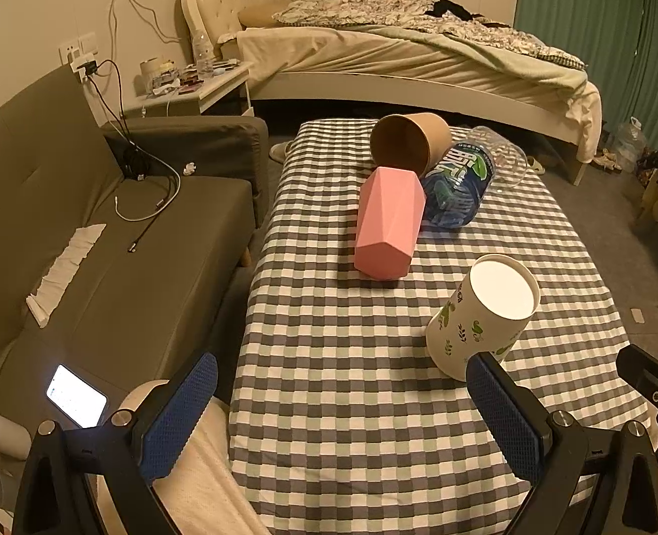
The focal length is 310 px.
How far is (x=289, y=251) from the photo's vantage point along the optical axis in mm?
300

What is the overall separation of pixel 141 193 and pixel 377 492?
0.867 metres

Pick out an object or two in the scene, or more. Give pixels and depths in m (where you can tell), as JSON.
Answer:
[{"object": "brown paper cup", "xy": [410, 141], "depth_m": 0.377}, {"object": "lit phone", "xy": [76, 397]}, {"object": "bed", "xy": [402, 48], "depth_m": 1.070}, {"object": "blue-labelled plastic cup", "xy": [462, 183], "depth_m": 0.272}, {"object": "checked table", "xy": [352, 424], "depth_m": 0.195}, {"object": "grey sofa", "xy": [103, 248], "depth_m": 0.596}]

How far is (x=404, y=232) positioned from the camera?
25.1 cm

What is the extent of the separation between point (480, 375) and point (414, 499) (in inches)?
5.22

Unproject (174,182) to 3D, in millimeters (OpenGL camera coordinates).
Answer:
(-428, 233, -750)

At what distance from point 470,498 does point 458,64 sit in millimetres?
1472

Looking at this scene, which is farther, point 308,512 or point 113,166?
point 113,166

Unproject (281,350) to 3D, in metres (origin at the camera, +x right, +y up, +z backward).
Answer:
(-0.038, -0.065, -0.235)

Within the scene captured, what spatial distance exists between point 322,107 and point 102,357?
1.647 m

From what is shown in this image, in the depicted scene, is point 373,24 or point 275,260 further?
point 373,24

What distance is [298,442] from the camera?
7.38 inches

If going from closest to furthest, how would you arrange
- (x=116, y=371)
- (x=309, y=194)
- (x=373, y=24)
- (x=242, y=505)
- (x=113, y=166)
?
1. (x=242, y=505)
2. (x=309, y=194)
3. (x=116, y=371)
4. (x=113, y=166)
5. (x=373, y=24)

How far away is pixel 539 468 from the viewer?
1.99 inches

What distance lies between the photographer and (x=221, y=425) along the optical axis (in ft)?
0.634

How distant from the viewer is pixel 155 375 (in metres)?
0.431

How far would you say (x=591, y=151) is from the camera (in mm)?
1093

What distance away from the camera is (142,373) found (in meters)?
0.427
